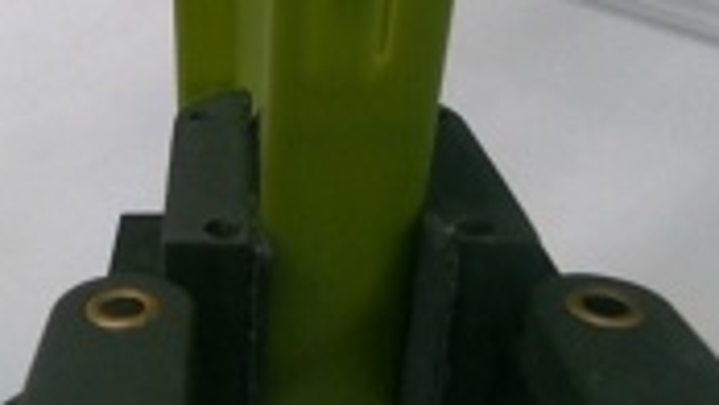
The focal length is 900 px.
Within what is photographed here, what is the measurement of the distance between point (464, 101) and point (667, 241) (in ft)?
0.258

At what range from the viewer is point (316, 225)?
0.079 meters

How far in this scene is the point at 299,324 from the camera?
8.4 centimetres

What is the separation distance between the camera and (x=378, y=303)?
0.084 meters

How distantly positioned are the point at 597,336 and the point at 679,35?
0.260 metres

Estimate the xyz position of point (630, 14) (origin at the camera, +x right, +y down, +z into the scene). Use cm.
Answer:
(9.1, -6.5, 31.9)

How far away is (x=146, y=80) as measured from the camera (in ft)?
1.058

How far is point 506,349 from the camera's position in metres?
0.079

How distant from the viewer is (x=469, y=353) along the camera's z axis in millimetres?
79

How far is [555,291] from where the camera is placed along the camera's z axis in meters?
0.076

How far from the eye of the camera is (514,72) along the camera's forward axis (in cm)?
30.3

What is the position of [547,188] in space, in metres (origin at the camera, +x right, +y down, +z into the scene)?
(0.052, -0.005, 0.265)

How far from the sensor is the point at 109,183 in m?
0.284

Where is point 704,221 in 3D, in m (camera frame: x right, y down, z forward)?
(0.088, 0.004, 0.251)
